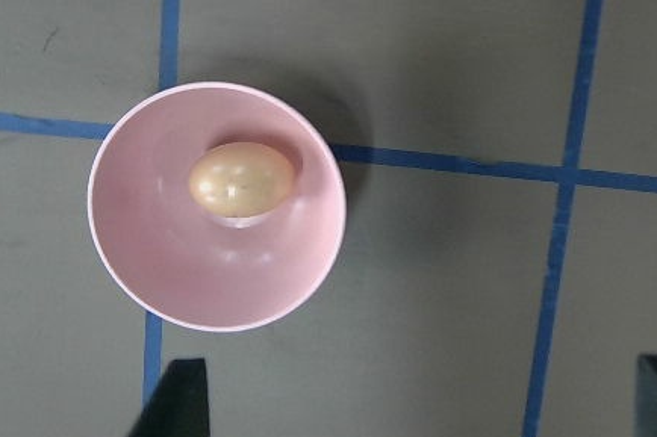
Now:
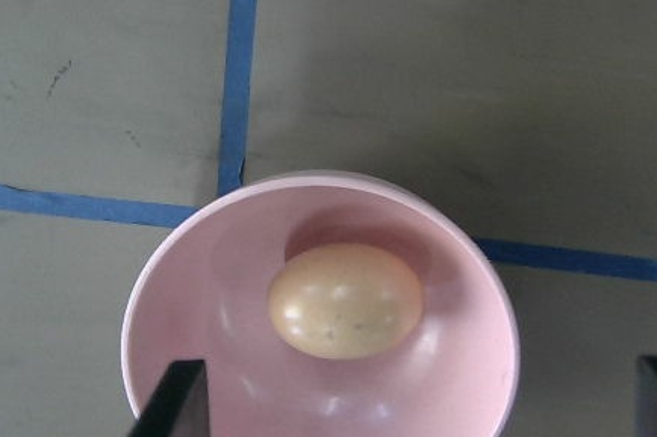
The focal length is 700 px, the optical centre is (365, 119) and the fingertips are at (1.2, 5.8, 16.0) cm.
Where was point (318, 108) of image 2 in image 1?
[225, 55]
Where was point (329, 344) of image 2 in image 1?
[226, 202]
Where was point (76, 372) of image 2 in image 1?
[63, 250]
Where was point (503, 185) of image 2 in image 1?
[354, 106]
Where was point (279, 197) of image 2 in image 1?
[194, 104]
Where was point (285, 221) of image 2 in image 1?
[202, 127]
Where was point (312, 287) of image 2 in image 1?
[217, 167]
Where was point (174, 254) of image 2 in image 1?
[123, 141]
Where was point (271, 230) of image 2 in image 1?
[193, 134]
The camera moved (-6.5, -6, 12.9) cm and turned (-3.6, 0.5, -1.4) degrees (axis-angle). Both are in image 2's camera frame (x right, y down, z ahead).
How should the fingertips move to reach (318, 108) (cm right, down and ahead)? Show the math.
Same point in image 1: (225, 55)
Lens distortion: small
Without the rotation = (225, 55) rotated by (3.6, -0.5, 1.4) degrees = (220, 7)
Parallax in y = 7 - 108 = -101 px
Pixels from centre = 7 - 119 = -112 px
Depth = (focal length * move down - pixels from centre * move ahead) / parallax = (700 * (-6) - (-112) * 12.9) / (-101) = (-4200 - (-1444.8)) / (-101) = -2755.2 / (-101) = 27.3 cm
Right of the camera = (x - centre x) * depth / focal length = (318 - 365) * 27.3 / 700 = -1.8 cm
Down from the camera = (y - centre y) * depth / focal length = (108 - 119) * 27.3 / 700 = -0.4 cm
From the fingertips = (right, down, depth) - fingertips = (-1.8, -0.4, 27.3) - (1.2, 5.8, 16.0) = (-3.0, -6.2, 11.3) cm
Between the fingers? no
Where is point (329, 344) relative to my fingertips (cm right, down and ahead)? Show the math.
Same point in image 1: (226, 202)
Lens distortion: small
Without the rotation = (226, 202) rotated by (3.6, -0.5, 1.4) degrees = (219, 154)
Parallax in y = 154 - 344 = -190 px
Pixels from centre = 154 - 119 = 35 px
Depth = (focal length * move down - pixels from centre * move ahead) / parallax = (700 * (-6) - 35 * 12.9) / (-190) = (-4200 - 451.5) / (-190) = -4651.5 / (-190) = 24.5 cm
Right of the camera = (x - centre x) * depth / focal length = (329 - 365) * 24.5 / 700 = -1.3 cm
Down from the camera = (y - centre y) * depth / focal length = (344 - 119) * 24.5 / 700 = 7.9 cm
From the fingertips = (right, down, depth) - fingertips = (-1.3, 7.9, 24.5) - (1.2, 5.8, 16.0) = (-2.5, 2.1, 8.5) cm
Between the fingers? no
